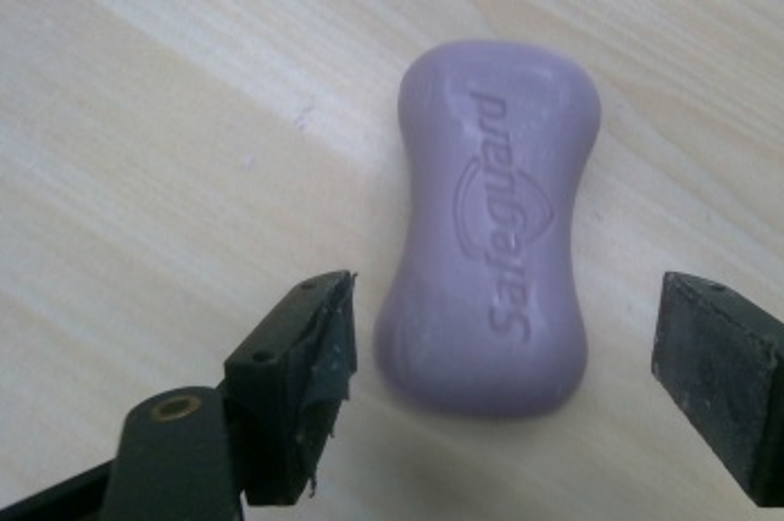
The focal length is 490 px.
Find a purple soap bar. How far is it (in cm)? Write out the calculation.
Position in the image: (479, 328)
Opposite edges: (476, 414), (497, 44)
Size in pixels = √((497 − 476)² + (414 − 44)²) = 371 px
Physical size ≈ 9.3 cm
Distance = focal length × physical size / size in pixels = 490 × 9.3 / 371 = 12.3 cm
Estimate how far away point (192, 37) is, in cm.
14.6
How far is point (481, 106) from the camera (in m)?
0.120
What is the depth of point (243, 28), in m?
0.147
